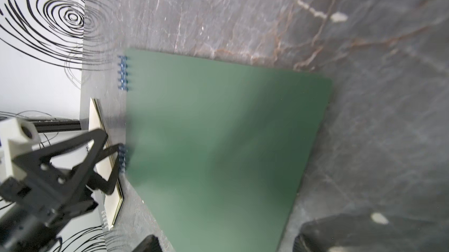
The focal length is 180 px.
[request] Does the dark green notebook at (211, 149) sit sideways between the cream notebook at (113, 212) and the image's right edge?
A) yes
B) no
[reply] A
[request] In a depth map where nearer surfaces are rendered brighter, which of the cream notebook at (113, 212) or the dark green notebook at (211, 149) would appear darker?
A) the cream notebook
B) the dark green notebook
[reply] A
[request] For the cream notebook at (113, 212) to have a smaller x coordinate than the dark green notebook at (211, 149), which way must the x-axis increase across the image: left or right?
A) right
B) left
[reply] A
